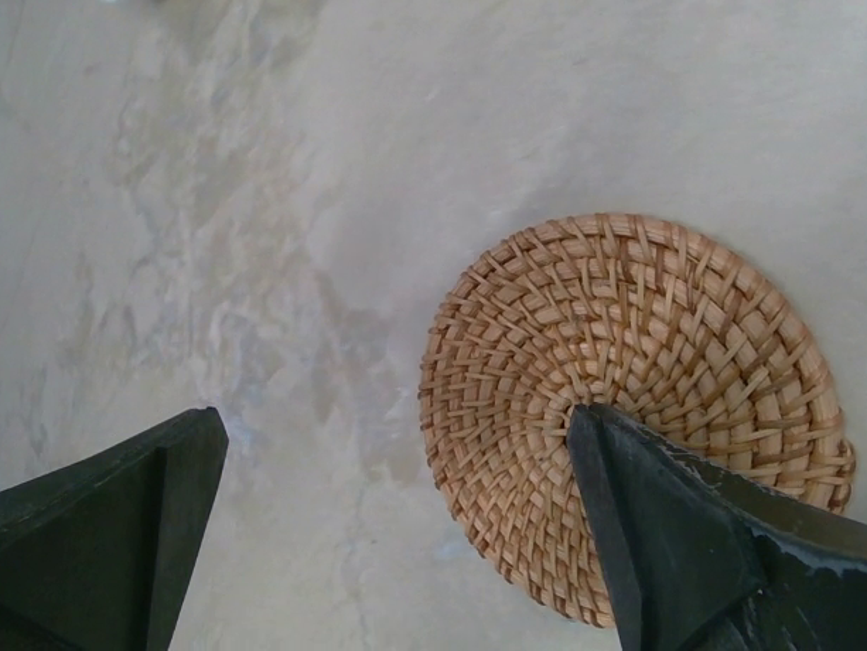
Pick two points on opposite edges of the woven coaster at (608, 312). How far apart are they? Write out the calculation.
Actual size ~ 10.4 cm
Edges: (440, 490), (794, 315)
Size in pixels = sqrt((794 - 440)**2 + (490 - 315)**2) = 395 px
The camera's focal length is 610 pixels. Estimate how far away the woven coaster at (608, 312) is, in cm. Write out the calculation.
Distance from the camera = focal length * actual size / size in pixels = 610 * 10.4 / 395 = 16.1 cm
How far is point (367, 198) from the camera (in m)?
0.188
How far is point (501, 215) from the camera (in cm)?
16.3
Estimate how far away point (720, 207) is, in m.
0.134
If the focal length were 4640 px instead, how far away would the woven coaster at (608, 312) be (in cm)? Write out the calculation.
Distance from the camera = focal length * actual size / size in pixels = 4640 * 10.4 / 395 = 122.2 cm
